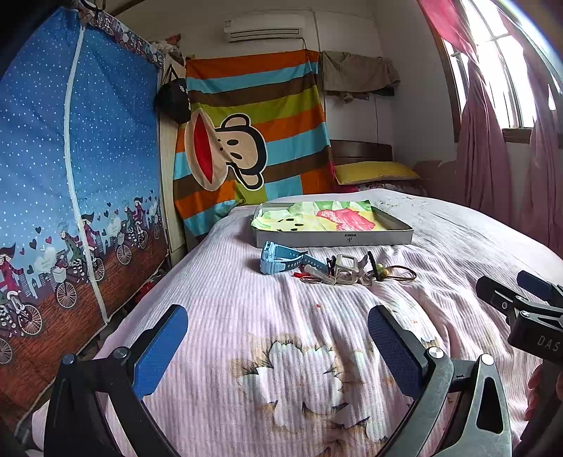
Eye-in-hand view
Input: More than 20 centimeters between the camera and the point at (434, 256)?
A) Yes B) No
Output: A
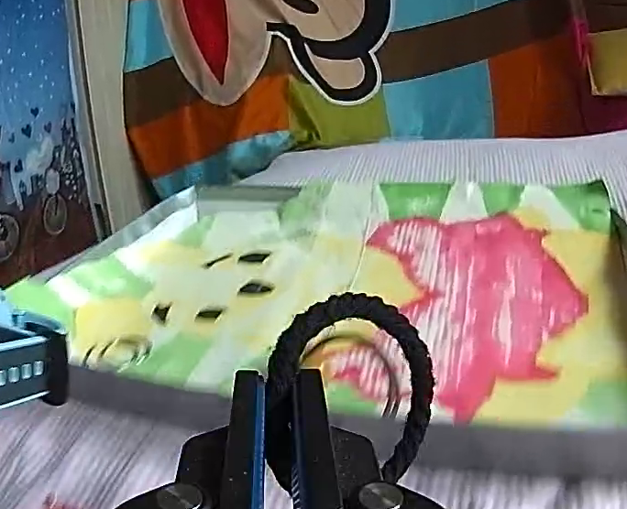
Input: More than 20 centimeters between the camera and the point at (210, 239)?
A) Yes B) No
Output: A
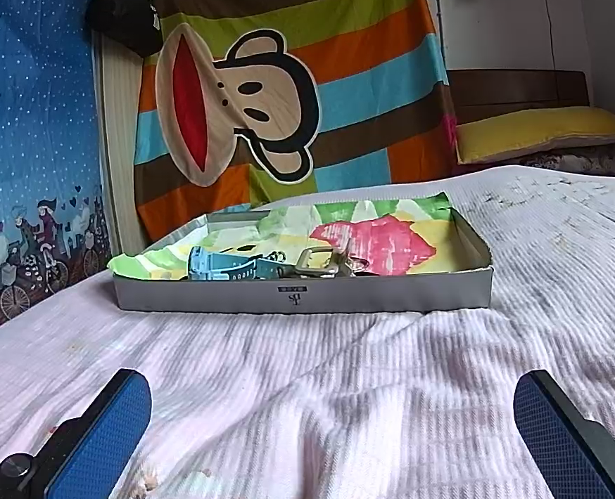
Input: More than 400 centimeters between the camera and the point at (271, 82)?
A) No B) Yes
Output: A
